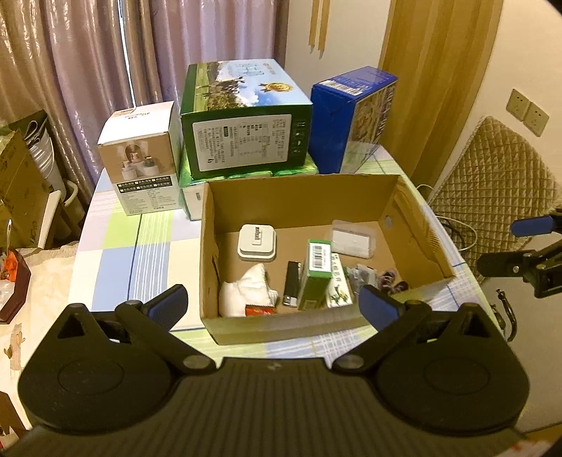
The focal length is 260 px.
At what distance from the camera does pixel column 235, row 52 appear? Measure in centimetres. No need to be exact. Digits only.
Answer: 118
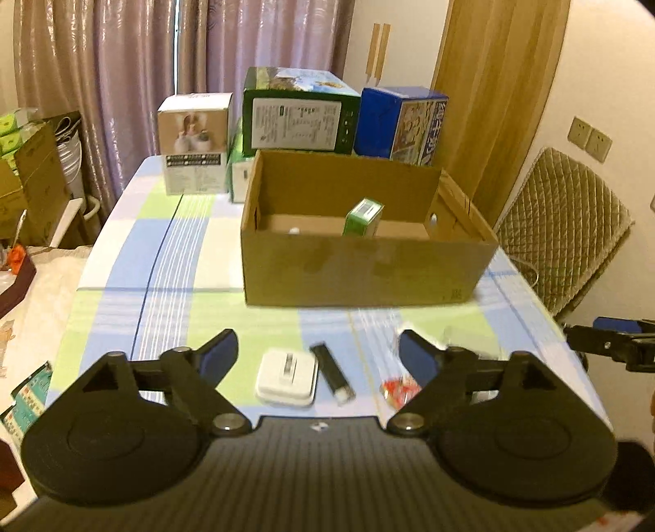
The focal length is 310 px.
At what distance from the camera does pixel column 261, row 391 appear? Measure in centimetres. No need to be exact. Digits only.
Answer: 30
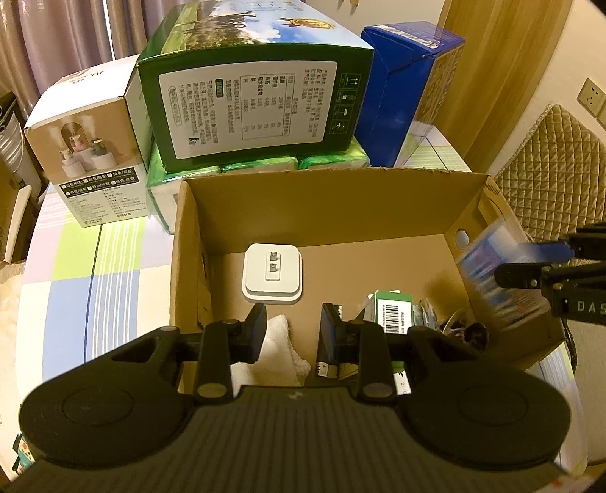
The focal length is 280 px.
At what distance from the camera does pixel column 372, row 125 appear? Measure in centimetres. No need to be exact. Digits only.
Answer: 35
